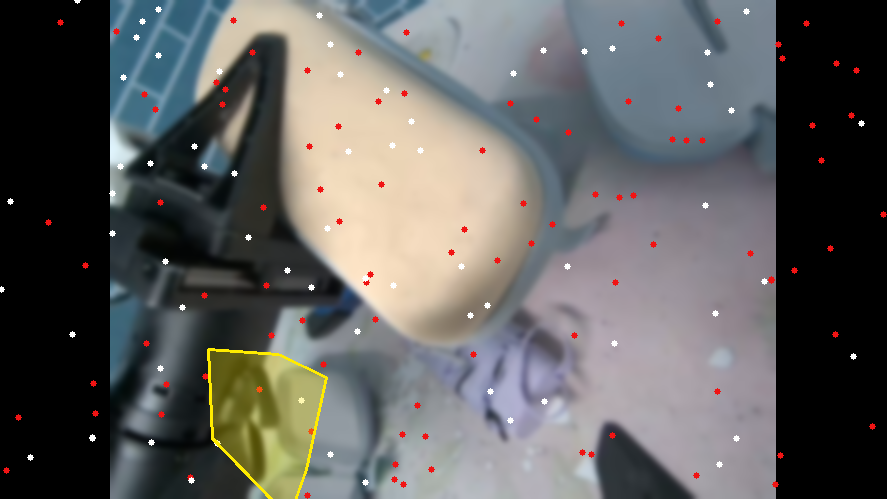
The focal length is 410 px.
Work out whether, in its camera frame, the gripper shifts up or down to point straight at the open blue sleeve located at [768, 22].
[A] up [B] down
A
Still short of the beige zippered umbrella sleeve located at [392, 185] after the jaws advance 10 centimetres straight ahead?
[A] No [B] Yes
A
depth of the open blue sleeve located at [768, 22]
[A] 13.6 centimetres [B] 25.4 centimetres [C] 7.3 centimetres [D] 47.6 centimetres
B
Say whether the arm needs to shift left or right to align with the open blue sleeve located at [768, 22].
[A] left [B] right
B
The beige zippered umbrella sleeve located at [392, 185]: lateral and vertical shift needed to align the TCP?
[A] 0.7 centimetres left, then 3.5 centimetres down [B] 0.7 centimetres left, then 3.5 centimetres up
B
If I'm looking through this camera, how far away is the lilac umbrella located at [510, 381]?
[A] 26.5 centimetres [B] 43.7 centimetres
A
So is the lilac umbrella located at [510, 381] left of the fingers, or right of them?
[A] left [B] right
B
